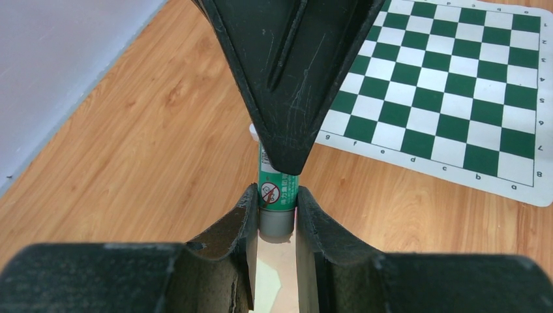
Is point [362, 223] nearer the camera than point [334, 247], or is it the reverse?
point [334, 247]

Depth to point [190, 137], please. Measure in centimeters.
41 cm

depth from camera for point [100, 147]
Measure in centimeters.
42 cm

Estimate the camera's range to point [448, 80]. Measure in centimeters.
40 cm

